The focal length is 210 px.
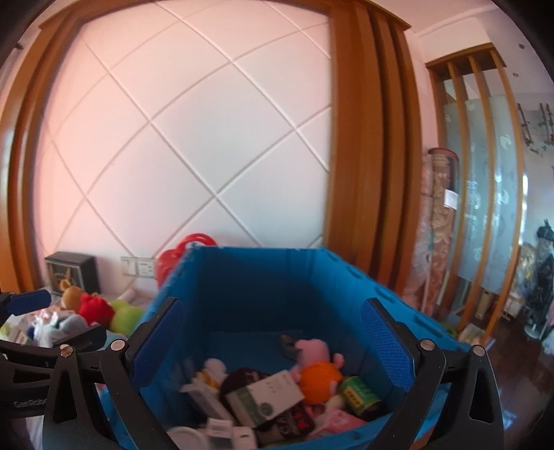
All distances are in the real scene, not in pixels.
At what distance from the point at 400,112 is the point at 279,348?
1.058 m

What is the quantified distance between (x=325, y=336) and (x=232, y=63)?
1.057 metres

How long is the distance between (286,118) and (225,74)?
0.324 m

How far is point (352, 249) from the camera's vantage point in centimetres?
83.9

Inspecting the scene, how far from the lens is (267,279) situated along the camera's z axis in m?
0.642

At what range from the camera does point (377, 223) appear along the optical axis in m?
0.802

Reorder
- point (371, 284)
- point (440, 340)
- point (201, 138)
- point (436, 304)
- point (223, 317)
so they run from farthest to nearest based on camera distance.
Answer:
point (436, 304) > point (201, 138) > point (223, 317) > point (371, 284) > point (440, 340)

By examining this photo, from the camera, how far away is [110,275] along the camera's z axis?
72.6 centimetres

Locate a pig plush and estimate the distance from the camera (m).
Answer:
(313, 363), 0.418 m

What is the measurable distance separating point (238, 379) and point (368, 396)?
0.808ft

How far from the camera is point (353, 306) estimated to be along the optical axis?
0.432 metres

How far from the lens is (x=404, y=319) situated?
0.922 feet

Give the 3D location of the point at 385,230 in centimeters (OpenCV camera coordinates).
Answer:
(47.5, -2.6, 81.4)

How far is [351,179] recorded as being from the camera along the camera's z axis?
2.536 feet

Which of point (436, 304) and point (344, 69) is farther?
point (436, 304)

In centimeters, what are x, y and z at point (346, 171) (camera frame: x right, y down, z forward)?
(28.3, -25.1, 76.1)

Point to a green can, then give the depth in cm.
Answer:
(360, 393), 28.1 cm

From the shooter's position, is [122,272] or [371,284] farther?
[122,272]

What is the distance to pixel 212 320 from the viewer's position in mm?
625
